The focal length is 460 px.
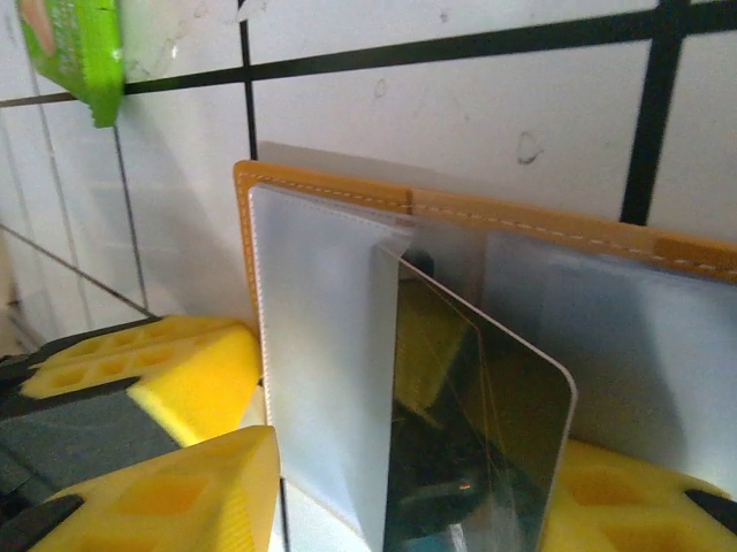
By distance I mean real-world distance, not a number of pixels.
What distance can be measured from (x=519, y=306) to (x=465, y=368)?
1.9cm

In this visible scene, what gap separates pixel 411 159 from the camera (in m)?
0.095

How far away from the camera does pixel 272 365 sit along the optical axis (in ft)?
0.439

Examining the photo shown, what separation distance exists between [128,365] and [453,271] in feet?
0.319

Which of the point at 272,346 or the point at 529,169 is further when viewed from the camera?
the point at 272,346

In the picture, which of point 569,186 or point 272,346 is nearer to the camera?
point 569,186

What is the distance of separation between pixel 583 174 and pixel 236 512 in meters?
0.077

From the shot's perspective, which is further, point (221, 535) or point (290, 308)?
point (290, 308)

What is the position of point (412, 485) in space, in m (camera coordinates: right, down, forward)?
(0.009, 0.043, 0.096)

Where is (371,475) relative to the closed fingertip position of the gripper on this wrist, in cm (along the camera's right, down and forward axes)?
(-0.1, 1.3, 1.8)

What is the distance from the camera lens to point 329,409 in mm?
119

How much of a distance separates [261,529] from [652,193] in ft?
0.285

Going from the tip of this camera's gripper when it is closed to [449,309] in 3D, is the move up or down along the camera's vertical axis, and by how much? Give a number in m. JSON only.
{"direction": "up", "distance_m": 0.030}

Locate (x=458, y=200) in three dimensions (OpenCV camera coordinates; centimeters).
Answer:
(1.7, -1.5, 8.7)

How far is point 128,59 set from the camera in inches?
6.58

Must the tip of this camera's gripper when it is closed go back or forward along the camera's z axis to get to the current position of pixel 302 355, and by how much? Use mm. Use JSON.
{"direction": "forward", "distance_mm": 29}

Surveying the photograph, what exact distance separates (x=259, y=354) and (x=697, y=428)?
11.5 cm

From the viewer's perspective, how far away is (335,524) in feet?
0.493

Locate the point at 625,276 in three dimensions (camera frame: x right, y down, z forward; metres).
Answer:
(0.040, -0.001, 0.071)

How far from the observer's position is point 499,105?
8.0 centimetres

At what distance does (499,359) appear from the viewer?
0.065 m

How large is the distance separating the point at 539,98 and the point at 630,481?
0.061 meters

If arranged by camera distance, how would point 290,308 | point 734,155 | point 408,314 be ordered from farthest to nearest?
point 290,308
point 408,314
point 734,155

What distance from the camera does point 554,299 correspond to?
0.258 feet

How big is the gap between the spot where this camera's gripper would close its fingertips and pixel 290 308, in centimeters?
4.4

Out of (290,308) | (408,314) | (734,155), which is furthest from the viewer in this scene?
(290,308)

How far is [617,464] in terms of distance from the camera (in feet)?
0.228
